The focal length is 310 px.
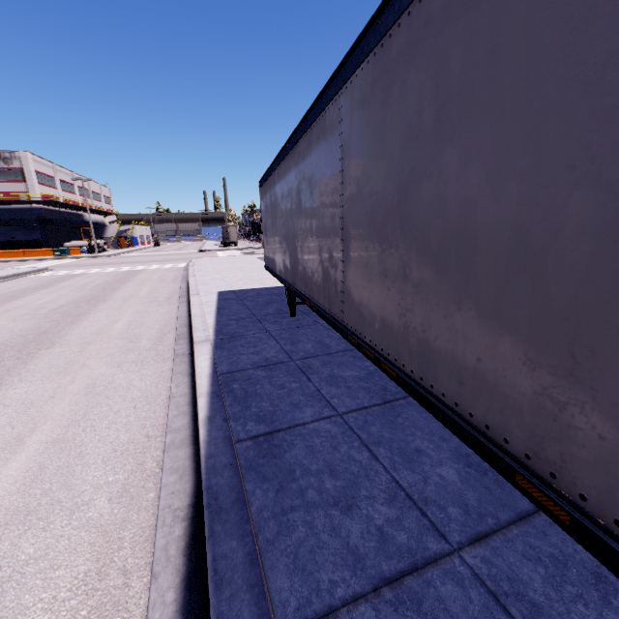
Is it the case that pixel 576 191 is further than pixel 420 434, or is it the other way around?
pixel 420 434

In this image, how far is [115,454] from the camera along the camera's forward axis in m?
3.57

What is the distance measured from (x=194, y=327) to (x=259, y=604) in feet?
20.2

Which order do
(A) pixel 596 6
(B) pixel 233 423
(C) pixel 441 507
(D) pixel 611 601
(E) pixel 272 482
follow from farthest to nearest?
(B) pixel 233 423, (E) pixel 272 482, (C) pixel 441 507, (D) pixel 611 601, (A) pixel 596 6

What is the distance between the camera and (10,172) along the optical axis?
45594mm

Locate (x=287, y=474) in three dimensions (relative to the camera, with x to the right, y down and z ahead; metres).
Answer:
(-0.20, 1.50, 2.82)

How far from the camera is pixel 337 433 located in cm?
336

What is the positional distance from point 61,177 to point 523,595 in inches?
2962

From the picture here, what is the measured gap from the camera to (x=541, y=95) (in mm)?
1245

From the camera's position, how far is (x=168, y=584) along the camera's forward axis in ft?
7.04

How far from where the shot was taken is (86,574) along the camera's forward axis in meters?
2.30

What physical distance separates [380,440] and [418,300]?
5.78 ft

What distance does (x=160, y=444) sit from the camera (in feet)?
12.2

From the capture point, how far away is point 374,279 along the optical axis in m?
2.82

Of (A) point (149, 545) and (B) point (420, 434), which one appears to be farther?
(B) point (420, 434)

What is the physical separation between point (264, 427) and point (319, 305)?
1.94m

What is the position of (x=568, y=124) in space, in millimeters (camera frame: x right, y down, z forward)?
(971, -695, 1161)

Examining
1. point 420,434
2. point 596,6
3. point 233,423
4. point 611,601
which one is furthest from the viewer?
point 233,423

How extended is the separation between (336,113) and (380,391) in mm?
3391

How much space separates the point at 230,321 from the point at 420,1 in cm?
683

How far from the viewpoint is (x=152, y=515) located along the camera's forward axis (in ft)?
9.09

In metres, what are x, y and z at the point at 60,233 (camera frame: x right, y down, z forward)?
(-42.12, -12.84, 52.34)

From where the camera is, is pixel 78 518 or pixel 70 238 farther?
pixel 70 238
